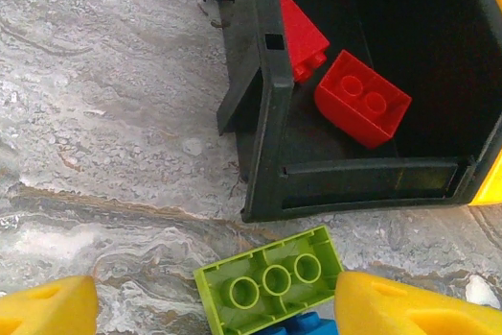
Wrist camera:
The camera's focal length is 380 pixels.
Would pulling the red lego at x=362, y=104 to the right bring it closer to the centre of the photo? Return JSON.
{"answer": "no"}
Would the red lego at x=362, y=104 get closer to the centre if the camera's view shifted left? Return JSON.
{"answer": "no"}
